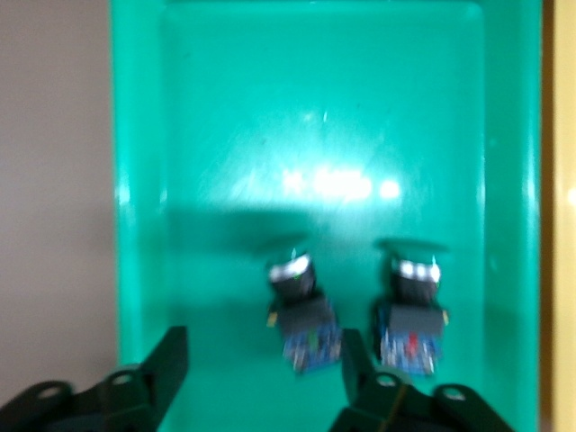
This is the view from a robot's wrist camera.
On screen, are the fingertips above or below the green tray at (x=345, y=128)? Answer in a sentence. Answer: The fingertips appear below the green tray at (x=345, y=128) in the photo.
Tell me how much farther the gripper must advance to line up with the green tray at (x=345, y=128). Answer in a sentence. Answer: The green tray is 7.7 cm ahead.
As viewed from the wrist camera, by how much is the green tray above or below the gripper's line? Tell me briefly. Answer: Roughly 11.0 cm up.
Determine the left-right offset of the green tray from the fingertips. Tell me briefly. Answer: Looks like 4.7 cm right.
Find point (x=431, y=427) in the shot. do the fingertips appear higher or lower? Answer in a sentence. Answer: In the shot, the fingertips appear higher than point (x=431, y=427).
